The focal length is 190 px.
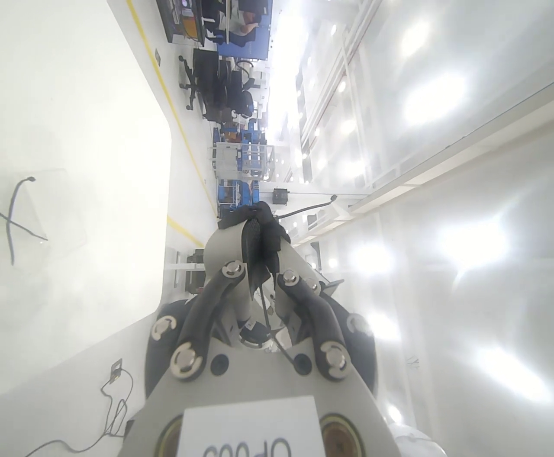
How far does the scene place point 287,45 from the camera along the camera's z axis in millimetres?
5420

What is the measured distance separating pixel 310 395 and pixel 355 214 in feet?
20.711

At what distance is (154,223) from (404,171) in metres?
5.259

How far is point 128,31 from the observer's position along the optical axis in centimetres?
154.2

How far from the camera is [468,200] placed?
356.3 cm

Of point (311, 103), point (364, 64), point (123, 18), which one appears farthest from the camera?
point (311, 103)

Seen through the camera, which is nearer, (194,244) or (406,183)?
(194,244)

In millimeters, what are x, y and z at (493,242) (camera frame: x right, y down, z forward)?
(3807, 259, 3243)

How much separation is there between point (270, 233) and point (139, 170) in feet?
1.557

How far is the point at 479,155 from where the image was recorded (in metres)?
3.433

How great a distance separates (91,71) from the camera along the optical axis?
0.310 metres

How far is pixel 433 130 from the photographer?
3.795 m

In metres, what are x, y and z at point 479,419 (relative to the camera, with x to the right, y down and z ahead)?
(3.486, 3.143, 3.160)

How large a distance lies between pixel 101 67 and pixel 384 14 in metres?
7.046

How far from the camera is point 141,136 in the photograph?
1.536 ft

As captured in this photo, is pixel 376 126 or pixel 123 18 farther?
pixel 376 126

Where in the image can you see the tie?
(309,207)

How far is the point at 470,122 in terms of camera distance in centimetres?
331.4
